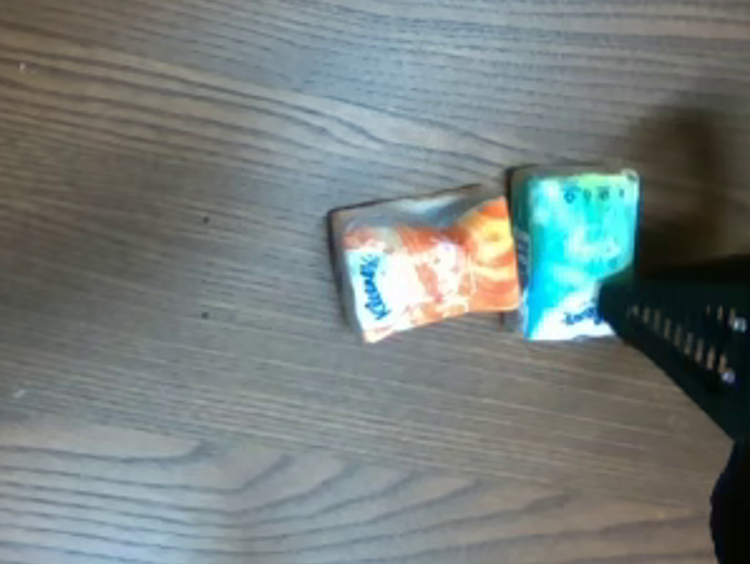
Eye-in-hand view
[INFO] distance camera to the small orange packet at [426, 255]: 0.341 meters
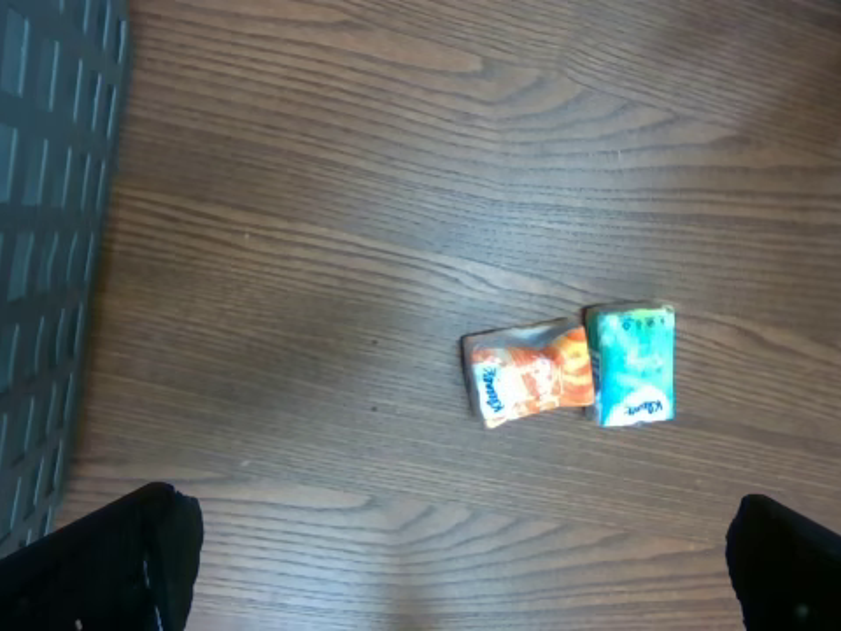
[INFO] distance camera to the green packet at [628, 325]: 0.349 meters
